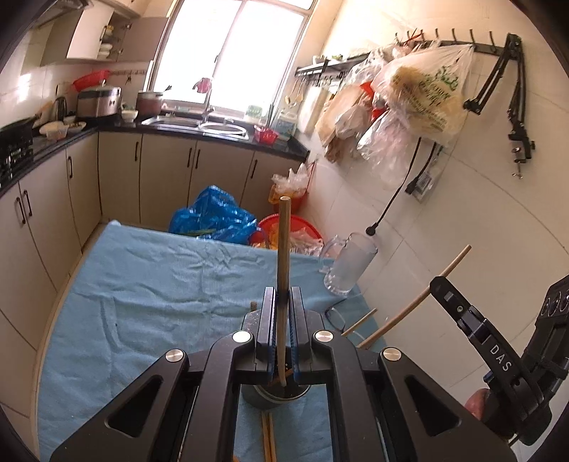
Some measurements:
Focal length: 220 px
Operator: Do you have the dark cup in sight?
Robot: Yes
Operator: Which one is less deep in the scene, the surface at [210, 324] or the surface at [119, 370]?
Robot: The surface at [119, 370]
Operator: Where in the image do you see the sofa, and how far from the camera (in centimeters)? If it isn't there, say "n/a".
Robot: n/a
Operator: please estimate depth for the blue bag
[centimeters]
If it isn't there, say "n/a".
Robot: 84.6 centimetres
Operator: Where in the image do you see a red basin, and how far from the camera (in centimeters)? If it isn't there, say "n/a".
Robot: [301, 224], 100.2 centimetres
